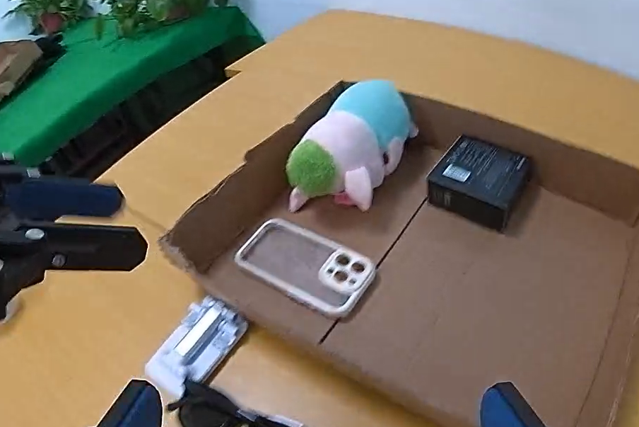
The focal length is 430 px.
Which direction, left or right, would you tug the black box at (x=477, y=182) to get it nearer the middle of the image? Left
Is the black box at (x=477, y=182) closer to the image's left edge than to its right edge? No
